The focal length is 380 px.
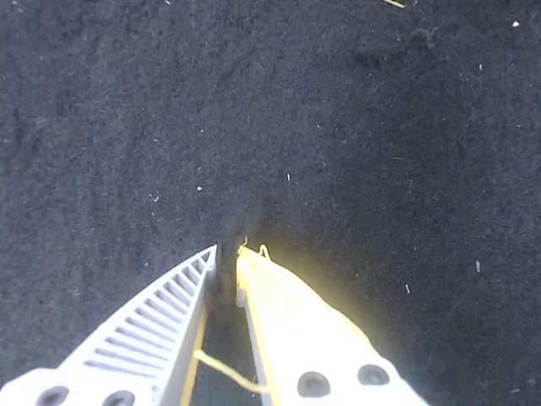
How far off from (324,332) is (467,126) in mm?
104

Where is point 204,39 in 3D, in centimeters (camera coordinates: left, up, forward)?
(2.1, 5.8, 14.2)

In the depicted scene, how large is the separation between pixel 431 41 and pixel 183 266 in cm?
12.4

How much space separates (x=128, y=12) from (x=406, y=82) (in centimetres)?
10.6

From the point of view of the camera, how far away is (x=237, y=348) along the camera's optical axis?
127 mm

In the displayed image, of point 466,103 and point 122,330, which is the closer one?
point 122,330

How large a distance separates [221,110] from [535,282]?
5.23 inches

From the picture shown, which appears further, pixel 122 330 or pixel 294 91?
pixel 294 91

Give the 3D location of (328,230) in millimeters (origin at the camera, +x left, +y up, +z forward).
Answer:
(-25, -12, 140)

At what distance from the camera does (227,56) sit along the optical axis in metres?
0.14

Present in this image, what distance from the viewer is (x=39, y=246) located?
13.3 centimetres

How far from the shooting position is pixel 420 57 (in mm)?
147

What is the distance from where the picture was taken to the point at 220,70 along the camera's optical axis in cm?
14.2

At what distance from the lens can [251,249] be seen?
13.6cm

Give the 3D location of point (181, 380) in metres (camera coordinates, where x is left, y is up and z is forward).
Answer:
(0.018, -0.041, 0.086)

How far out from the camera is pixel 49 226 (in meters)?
0.13

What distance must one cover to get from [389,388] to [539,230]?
0.11 meters

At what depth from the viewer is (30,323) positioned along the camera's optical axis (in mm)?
131

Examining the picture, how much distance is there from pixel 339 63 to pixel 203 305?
0.10m

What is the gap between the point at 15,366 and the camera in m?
0.13
